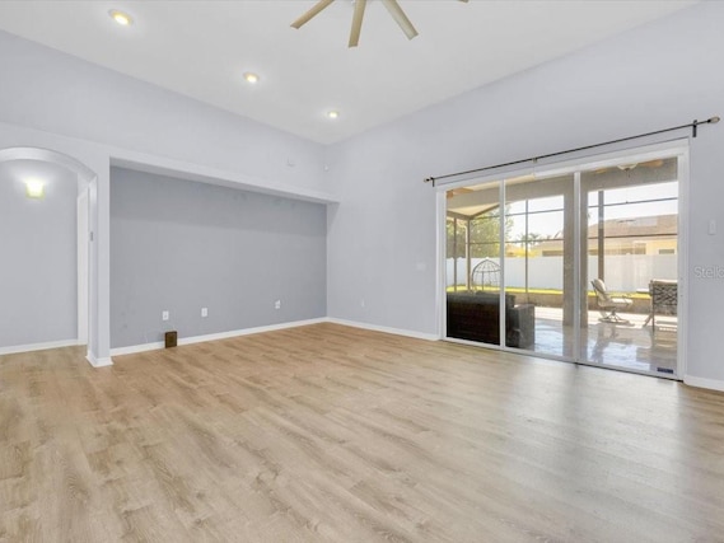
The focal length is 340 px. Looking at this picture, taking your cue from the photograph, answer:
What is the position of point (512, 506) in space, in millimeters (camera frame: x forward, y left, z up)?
(1698, -733, -1156)

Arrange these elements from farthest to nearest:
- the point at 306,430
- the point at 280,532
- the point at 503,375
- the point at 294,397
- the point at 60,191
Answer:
the point at 60,191, the point at 503,375, the point at 294,397, the point at 306,430, the point at 280,532

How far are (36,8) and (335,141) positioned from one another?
4.43 m

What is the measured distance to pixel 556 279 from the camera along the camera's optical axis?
171 inches

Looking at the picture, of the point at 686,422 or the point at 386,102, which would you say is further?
the point at 386,102

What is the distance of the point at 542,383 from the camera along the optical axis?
347cm

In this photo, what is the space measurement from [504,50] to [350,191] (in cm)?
334

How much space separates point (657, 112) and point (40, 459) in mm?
5932

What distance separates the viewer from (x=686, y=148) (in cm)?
348

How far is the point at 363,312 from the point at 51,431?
15.1 ft

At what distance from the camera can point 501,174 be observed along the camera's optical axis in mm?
4688

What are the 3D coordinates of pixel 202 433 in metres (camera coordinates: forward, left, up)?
(2.39, 1.14, -1.15)

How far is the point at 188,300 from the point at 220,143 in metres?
2.45

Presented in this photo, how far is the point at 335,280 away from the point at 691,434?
17.7ft

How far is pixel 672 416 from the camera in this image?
108 inches

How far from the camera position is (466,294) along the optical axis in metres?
5.17

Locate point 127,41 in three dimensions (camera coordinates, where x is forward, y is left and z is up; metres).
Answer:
(3.60, 2.54, 2.50)

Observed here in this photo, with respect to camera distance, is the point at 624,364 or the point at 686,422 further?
the point at 624,364

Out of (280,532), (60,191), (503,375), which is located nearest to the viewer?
(280,532)

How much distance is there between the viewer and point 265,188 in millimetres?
5623

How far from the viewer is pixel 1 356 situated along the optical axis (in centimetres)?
422

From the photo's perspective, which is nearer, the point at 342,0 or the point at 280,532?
the point at 280,532

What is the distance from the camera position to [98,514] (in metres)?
1.58
